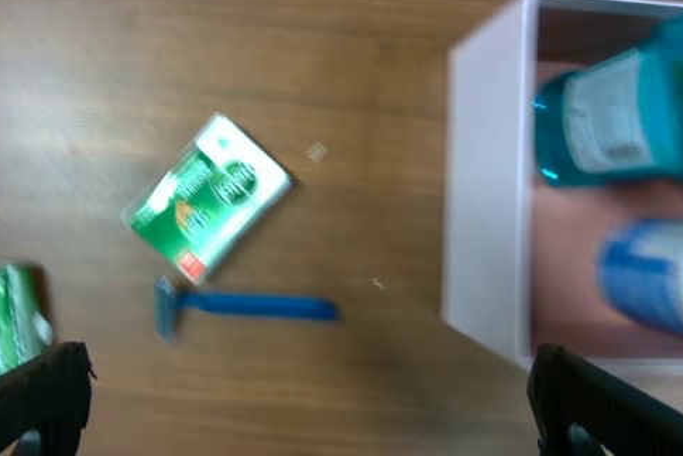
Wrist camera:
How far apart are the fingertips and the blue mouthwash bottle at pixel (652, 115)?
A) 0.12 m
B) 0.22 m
B
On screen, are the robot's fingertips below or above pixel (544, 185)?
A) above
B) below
B
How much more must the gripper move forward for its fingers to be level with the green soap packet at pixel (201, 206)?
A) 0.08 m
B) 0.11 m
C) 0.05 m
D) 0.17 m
D
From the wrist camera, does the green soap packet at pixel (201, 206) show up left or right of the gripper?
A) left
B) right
A
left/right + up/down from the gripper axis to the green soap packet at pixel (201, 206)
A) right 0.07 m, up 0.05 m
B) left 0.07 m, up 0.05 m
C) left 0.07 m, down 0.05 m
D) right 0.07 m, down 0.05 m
C
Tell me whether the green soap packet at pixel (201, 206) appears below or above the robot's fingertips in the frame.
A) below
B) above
B
